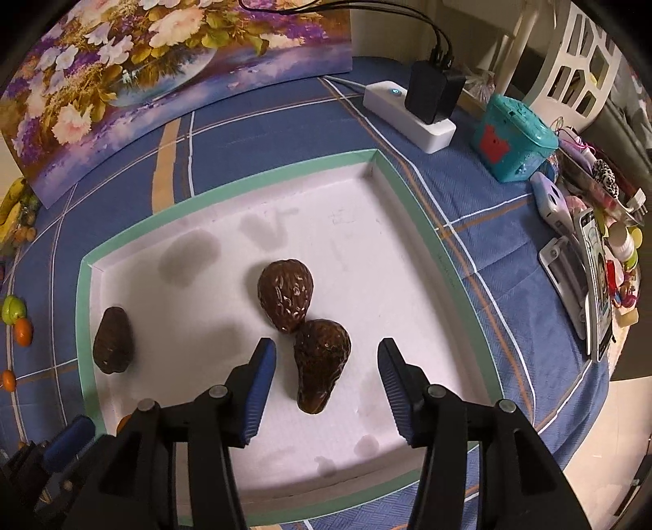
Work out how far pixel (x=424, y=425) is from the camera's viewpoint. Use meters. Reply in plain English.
Pixel (x=424, y=425) lies at roughly 0.065 m from the camera.

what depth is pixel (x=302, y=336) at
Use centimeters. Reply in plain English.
Looking through the camera, pixel (x=302, y=336) is about 14.0 cm away.

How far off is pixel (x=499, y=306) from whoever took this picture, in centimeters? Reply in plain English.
Pixel (x=499, y=306) lies at roughly 17.3 cm from the camera.

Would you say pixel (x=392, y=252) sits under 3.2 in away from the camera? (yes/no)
no

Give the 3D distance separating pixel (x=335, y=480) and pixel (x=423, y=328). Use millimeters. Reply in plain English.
The 3D distance between pixel (x=335, y=480) and pixel (x=423, y=328) comes to 125 mm.

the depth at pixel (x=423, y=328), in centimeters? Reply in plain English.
From the viewpoint of this photo, pixel (x=423, y=328) is 16.6 cm away.

